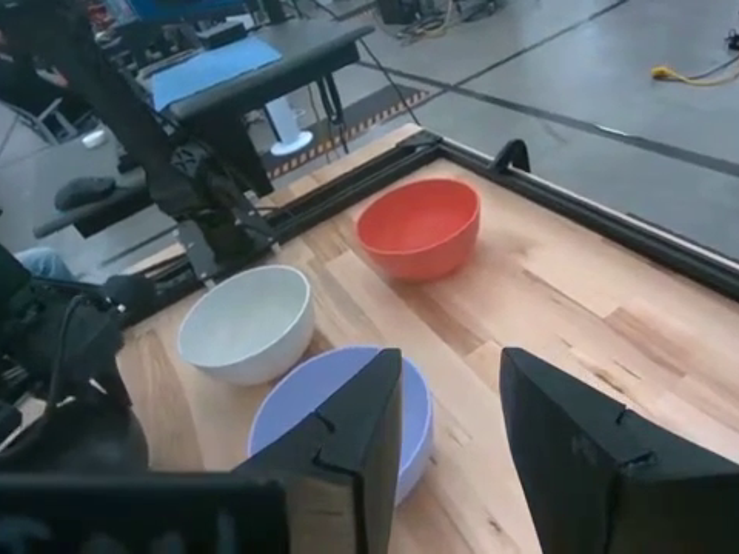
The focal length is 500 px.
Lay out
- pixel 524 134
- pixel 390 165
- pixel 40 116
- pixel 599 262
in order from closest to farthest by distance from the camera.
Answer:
pixel 599 262
pixel 390 165
pixel 524 134
pixel 40 116

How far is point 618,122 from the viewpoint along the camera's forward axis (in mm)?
2398

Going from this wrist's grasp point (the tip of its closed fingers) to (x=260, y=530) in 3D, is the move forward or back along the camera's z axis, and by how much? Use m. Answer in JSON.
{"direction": "back", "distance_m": 0.071}

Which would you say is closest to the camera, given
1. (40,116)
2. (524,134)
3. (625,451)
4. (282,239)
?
(625,451)

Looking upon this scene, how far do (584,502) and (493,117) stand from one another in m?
3.02

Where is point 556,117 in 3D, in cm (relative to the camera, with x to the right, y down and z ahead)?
(100.6, -85.5, 262.2)

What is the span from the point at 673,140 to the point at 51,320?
7.952 ft

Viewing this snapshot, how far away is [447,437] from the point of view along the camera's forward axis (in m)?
0.43

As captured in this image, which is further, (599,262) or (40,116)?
(40,116)

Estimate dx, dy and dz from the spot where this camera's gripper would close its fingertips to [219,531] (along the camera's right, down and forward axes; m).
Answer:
(-0.029, 0.000, -0.071)

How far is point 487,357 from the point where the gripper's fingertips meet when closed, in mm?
390

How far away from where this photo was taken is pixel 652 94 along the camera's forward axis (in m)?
2.50

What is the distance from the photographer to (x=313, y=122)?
347.6 cm

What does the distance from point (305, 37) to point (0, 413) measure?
100.4 centimetres

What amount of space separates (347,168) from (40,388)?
0.59 meters

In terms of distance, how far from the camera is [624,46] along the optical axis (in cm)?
306.0

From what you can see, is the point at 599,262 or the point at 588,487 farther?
the point at 599,262

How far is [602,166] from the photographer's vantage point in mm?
2148

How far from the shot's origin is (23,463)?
403 mm

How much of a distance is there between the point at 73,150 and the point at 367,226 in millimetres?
1066

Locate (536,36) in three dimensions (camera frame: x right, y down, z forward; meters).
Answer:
(1.253, -1.803, 3.659)

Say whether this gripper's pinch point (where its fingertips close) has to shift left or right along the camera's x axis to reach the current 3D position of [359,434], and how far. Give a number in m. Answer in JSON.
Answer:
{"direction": "left", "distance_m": 0.019}

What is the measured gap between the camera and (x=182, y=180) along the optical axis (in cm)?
64.8

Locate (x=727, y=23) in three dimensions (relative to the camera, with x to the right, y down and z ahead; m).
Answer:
(2.155, -1.526, 2.851)

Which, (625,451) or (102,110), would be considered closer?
(625,451)

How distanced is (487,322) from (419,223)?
0.619 feet

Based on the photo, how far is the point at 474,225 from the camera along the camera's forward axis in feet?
1.80
